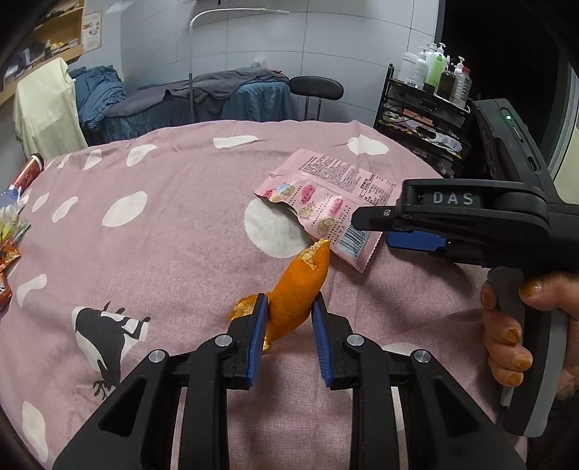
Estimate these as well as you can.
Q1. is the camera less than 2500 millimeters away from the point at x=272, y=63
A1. yes

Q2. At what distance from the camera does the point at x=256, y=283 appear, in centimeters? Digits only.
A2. 17.2

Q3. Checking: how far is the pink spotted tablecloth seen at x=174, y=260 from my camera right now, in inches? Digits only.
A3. 6.5

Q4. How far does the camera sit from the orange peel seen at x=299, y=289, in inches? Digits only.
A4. 4.3

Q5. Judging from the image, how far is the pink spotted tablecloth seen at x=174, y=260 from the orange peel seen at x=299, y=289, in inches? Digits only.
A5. 4.5

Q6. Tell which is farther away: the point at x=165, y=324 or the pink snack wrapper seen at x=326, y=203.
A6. pink snack wrapper seen at x=326, y=203

